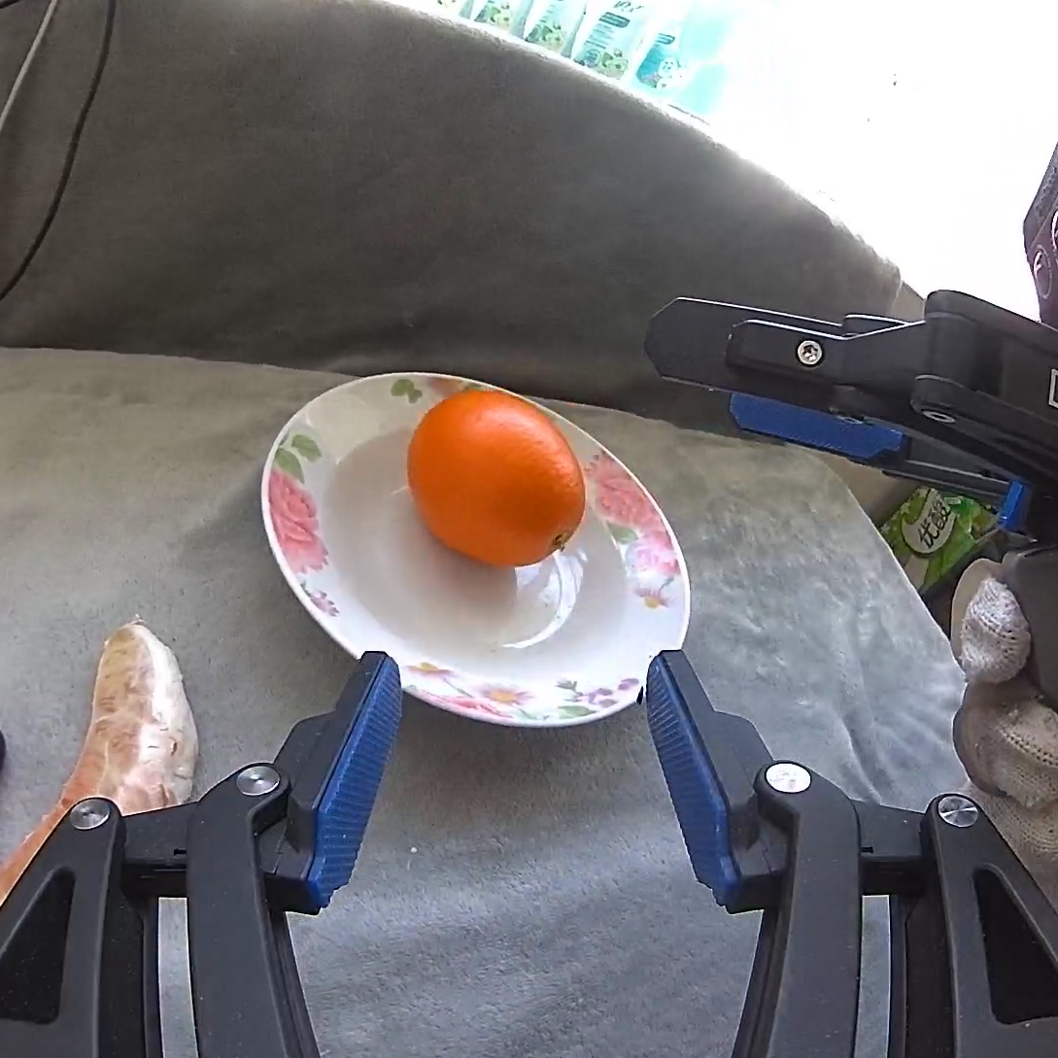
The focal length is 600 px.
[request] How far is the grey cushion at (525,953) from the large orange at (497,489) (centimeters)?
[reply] 15.9 centimeters
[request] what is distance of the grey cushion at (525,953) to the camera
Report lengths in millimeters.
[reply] 145 millimeters
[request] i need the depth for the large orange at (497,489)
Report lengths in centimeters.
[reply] 21.6 centimeters
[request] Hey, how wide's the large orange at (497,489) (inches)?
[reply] 2.5 inches
